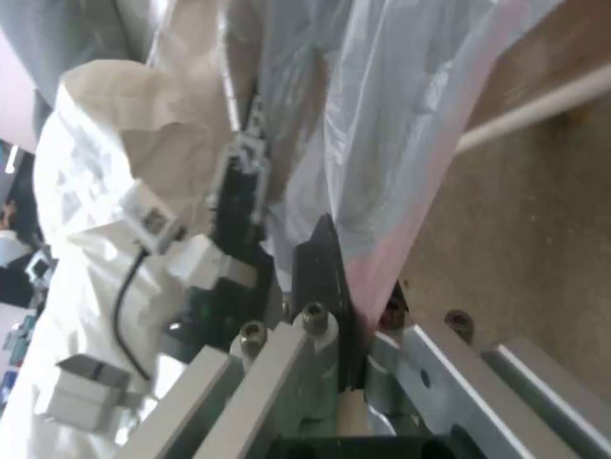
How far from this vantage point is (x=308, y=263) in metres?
0.124

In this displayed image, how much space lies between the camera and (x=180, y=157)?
511mm

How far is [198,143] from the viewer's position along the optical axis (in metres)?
0.530

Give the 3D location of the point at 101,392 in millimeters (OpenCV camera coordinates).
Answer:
(-109, 66, 163)

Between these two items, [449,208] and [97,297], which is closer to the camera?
[97,297]

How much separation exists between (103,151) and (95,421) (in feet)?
1.070

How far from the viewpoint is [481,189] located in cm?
56.8

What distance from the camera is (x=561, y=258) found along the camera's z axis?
17.19 inches

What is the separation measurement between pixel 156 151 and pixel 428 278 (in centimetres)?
51.7

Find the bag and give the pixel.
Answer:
(382,281)

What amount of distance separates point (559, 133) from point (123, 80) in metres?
0.677

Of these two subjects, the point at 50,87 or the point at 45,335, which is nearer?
the point at 45,335

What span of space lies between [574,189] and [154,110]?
63.8cm

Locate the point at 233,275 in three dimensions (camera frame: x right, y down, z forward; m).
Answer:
(-0.045, 0.022, 0.192)

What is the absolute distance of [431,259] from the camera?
0.611 meters

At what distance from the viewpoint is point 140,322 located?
341 mm

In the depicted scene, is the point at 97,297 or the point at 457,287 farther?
the point at 457,287

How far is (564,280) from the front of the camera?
42.9 cm
